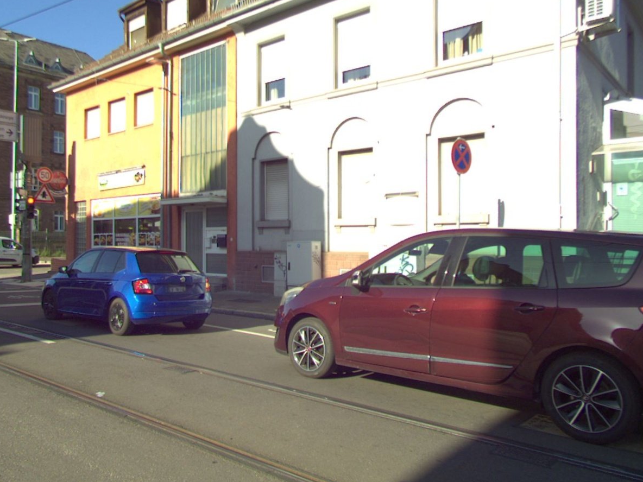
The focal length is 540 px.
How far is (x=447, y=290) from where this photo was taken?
193 inches

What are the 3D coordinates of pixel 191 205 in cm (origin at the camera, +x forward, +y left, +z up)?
(1662, 406, 107)

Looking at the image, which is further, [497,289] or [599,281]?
[497,289]

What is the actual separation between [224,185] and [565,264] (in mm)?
12312

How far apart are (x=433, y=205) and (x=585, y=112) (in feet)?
10.7

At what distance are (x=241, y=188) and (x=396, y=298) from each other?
10.6 metres

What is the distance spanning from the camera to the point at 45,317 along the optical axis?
9674 millimetres

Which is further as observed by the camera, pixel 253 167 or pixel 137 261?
pixel 253 167

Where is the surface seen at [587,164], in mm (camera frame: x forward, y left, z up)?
(10820, -5042, 1417)

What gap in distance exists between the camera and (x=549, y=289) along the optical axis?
4422mm

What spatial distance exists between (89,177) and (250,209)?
8.71 metres

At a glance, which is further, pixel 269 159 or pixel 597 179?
pixel 269 159

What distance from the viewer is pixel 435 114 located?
38.8 feet

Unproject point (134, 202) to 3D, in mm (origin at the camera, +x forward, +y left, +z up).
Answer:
(18356, 6528, 1322)

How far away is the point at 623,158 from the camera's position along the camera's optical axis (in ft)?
38.6

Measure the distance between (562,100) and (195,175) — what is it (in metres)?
10.4

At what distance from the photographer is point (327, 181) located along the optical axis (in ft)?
44.1

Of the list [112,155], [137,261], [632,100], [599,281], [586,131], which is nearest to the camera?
[599,281]

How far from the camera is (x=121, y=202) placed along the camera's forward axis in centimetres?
1880

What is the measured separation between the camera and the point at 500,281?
4.71 m

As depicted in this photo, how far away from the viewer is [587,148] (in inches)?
425

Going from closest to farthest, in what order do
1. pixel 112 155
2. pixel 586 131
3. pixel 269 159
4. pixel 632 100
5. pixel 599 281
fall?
pixel 599 281 < pixel 586 131 < pixel 632 100 < pixel 269 159 < pixel 112 155

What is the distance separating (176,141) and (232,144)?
256 centimetres
